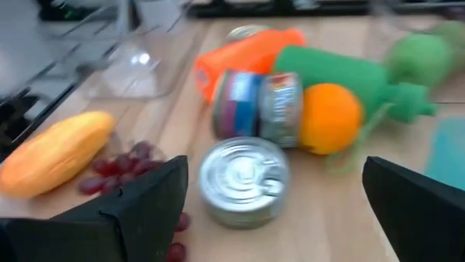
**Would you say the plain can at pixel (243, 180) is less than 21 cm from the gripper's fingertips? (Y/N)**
Y

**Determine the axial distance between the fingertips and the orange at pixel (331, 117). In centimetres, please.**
14 cm

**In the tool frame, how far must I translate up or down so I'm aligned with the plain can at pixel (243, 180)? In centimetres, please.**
7 cm down

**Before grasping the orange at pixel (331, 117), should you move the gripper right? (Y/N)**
Y

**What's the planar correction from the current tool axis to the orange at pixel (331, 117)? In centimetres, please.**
7 cm right and 3 cm down

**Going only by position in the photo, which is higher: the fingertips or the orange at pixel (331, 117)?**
the orange at pixel (331, 117)

